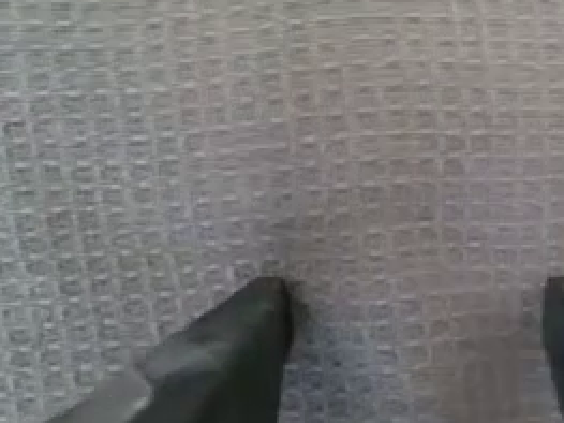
1. What depth would a depth sensor at the camera report for the point at x=155, y=117? Measure in cm. Answer in a sentence.
The point at x=155, y=117 sits about 11.1 cm away.
2. Depth reading at the point at x=297, y=183? Measure in cm. Answer in a sentence.
That's 11.0 cm.
3. Depth estimate for the point at x=61, y=89, please. Measure in cm. Tell me briefly.
Somewhere near 11.1 cm.
4. the depth at the point at x=459, y=391? Measure in cm. Answer in a sentence.
I'd say 11.1 cm.
